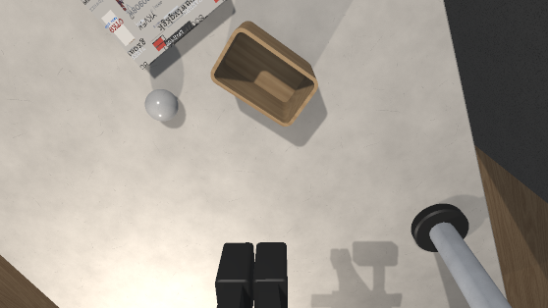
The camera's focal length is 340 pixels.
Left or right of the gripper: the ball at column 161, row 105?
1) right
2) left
2
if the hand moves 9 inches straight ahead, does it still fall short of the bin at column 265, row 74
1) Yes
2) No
1
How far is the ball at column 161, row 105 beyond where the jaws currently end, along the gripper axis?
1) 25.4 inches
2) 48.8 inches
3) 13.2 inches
3
